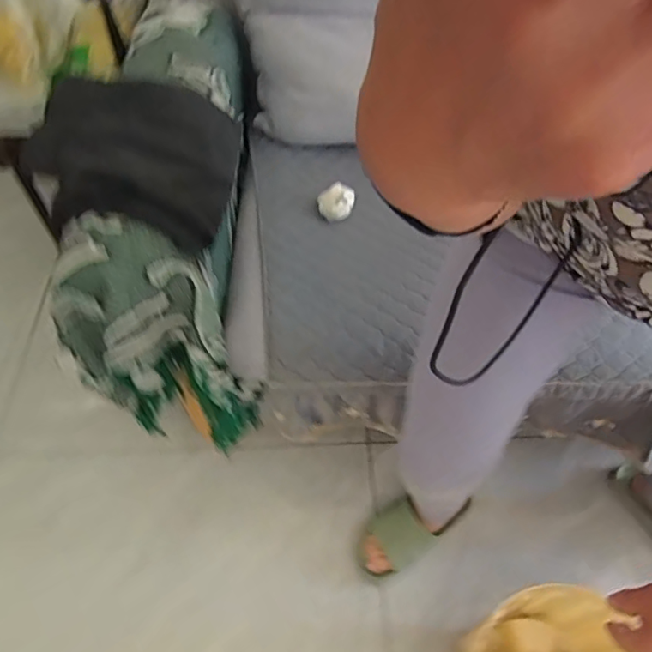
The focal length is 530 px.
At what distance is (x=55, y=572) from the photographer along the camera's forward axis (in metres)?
0.977

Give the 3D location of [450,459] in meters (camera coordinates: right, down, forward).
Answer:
(0.145, 0.155, 0.615)

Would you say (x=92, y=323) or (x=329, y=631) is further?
(x=329, y=631)

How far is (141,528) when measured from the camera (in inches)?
41.54

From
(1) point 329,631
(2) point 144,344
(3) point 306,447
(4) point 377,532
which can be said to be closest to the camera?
(2) point 144,344

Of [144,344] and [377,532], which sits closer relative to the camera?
[144,344]

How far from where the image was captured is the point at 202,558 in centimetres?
103.3

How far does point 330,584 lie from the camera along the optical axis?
39.44 inches

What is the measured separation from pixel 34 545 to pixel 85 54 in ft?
3.208

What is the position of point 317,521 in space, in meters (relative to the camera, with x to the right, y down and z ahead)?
(-0.017, 0.401, 1.087)

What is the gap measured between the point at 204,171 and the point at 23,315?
2.968 ft

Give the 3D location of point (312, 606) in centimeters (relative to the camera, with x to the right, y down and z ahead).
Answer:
(-2.4, 51.7, 97.2)

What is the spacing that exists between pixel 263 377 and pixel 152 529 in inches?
17.21

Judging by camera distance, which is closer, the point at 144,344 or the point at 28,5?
the point at 144,344

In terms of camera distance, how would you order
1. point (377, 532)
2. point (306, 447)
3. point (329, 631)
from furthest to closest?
1. point (306, 447)
2. point (377, 532)
3. point (329, 631)

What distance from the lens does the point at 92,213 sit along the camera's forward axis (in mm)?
682

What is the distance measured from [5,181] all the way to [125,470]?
3.893 feet

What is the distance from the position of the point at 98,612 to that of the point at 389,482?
23.48 inches

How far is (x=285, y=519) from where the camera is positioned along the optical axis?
1.086 metres

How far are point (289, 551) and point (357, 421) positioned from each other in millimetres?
288

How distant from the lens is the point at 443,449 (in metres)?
0.607

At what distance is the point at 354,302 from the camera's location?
863 millimetres

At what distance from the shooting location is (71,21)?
3.418 ft
